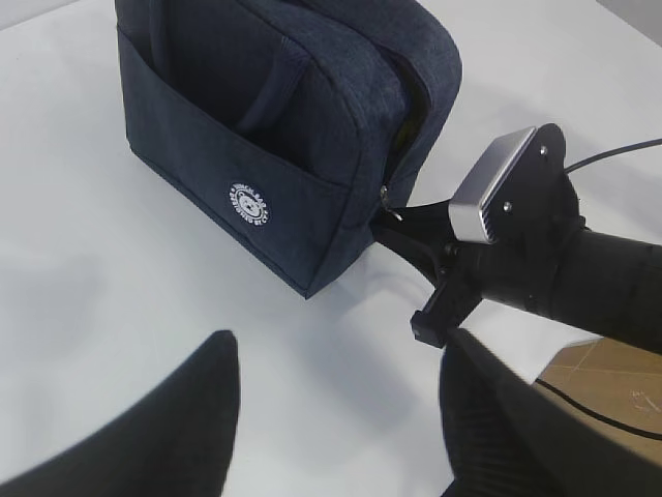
### Which is closer to the gripper's fingertips, the bag at x=293, y=114 or the small round white logo at x=249, y=204?
[1] the bag
[2] the small round white logo
1

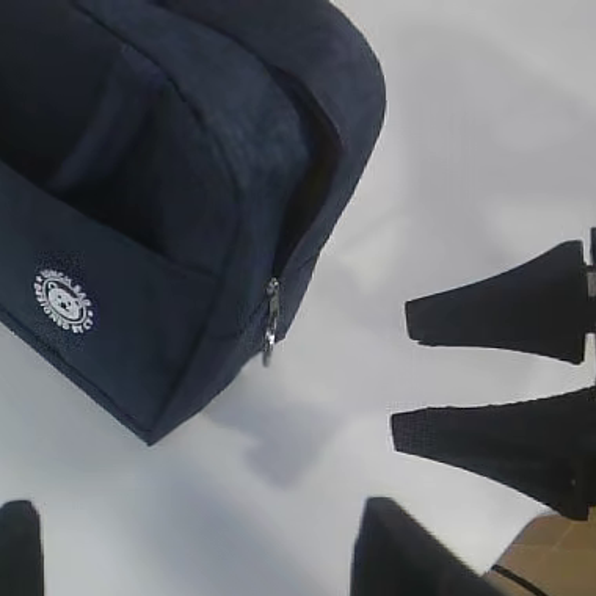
### Which is closer to the gripper's fingertips, the bag at x=130, y=171 or the small round white logo at x=61, y=298?
[1] the small round white logo
[2] the bag
2

